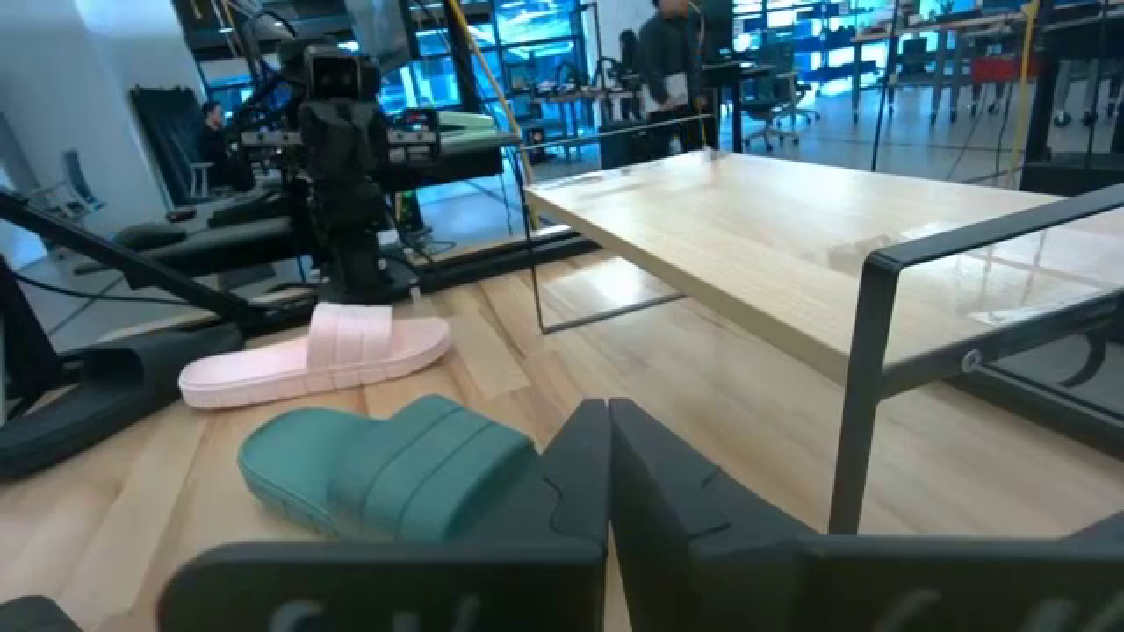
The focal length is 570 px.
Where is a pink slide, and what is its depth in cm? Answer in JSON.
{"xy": [360, 348], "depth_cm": 52.5}
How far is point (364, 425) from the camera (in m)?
0.403
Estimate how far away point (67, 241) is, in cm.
62.5
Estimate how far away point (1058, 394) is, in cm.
33.8
